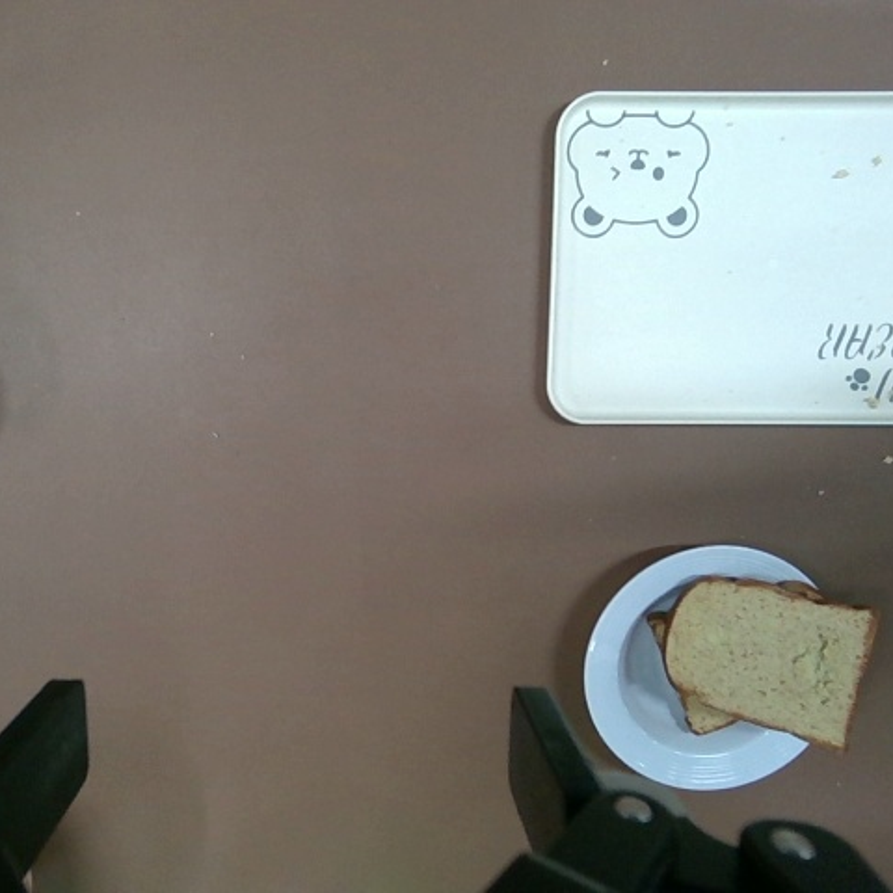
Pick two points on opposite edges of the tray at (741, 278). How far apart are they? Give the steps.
True size ≈ 26.9 cm
Opposite edges: (740, 93), (740, 423)
Apparent size = 423 - 93 = 330 px
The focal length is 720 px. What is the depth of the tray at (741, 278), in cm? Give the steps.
Distance = focal length * true size / apparent size = 720 * 26.9 / 330 = 58.7 cm
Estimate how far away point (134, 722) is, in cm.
65.9
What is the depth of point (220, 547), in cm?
63.7
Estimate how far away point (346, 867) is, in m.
0.674
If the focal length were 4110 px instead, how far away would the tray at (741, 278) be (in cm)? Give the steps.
Distance = focal length * true size / apparent size = 4110 * 26.9 / 330 = 335.0 cm
